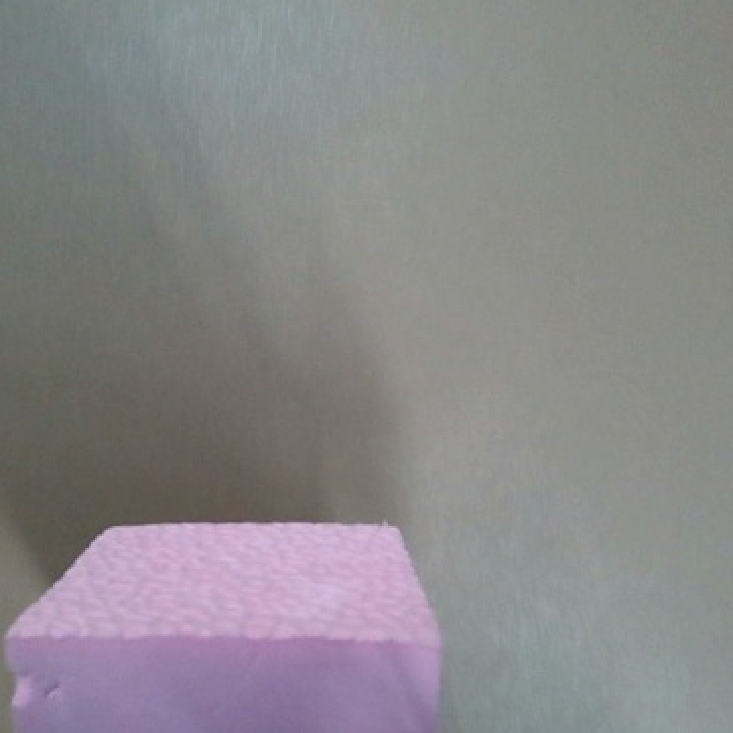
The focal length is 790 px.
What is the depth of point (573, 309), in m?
0.19
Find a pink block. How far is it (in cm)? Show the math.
Location: (228, 697)
Opposite edges: (17, 731), (433, 731)
Span in pixels = 433 - 17 = 416 px
Real span ≈ 5.9 cm
Distance = focal length × real span / span in pixels = 790 × 5.9 / 416 = 11.2 cm
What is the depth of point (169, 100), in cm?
18.3
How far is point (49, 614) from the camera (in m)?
0.12
